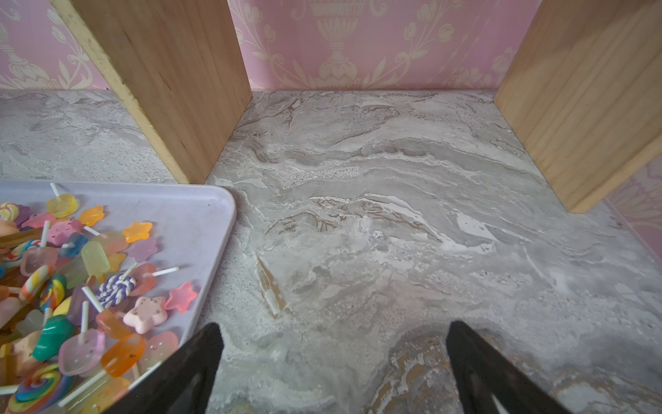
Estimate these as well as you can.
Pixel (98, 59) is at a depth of 15.1 centimeters.
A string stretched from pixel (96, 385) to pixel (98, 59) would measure 19.0 centimeters.
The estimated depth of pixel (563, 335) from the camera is 16.1 centimeters.
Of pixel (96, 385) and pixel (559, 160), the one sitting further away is pixel (559, 160).
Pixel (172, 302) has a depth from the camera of 17.3 centimeters.
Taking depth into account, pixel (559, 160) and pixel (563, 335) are 16.2 centimeters apart.
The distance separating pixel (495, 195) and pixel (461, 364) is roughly 20.5 centimeters.
